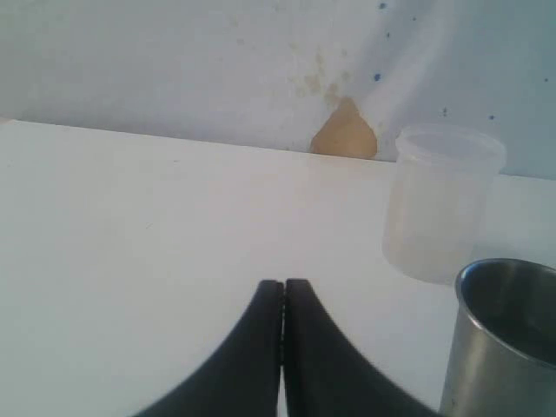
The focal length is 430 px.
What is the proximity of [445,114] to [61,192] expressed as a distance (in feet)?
1.866

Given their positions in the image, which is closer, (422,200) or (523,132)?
(422,200)

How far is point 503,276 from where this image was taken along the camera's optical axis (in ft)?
0.872

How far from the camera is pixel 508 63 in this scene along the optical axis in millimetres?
626

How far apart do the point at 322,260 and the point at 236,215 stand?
0.433 feet

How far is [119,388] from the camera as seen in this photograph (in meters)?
0.314

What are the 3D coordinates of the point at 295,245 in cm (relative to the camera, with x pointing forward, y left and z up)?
(48.8, -2.2, -6.4)

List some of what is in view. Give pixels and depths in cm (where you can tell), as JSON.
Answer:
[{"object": "frosted plastic cup", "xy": [442, 202], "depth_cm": 40.3}, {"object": "steel tumbler", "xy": [504, 340]}]

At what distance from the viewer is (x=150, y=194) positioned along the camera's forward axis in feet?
1.891

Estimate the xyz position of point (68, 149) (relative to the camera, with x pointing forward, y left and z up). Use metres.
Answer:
(0.686, 0.332, 0.063)

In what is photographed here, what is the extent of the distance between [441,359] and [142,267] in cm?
29.2

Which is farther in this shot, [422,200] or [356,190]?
[356,190]

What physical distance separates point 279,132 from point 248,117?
57 millimetres

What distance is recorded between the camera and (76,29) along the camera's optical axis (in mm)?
705

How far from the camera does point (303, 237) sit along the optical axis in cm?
50.3

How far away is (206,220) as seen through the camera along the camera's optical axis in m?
0.525

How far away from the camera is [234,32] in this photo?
668mm

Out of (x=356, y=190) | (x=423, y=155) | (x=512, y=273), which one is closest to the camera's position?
(x=512, y=273)
